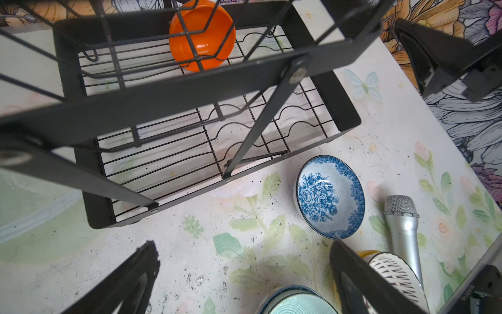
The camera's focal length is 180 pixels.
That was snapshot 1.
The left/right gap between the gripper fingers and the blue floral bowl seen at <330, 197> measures 16 cm to the right.
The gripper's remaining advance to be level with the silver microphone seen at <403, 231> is 15 cm.
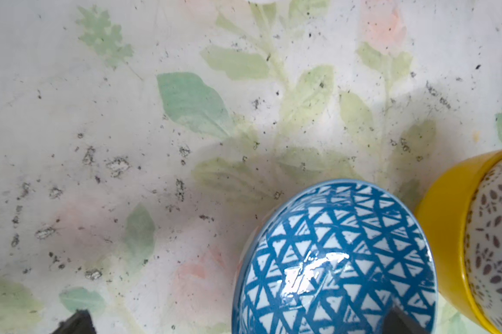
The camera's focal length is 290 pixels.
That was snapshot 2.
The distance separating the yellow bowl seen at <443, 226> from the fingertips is 15 cm.
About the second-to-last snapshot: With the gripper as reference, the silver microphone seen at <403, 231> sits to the right.
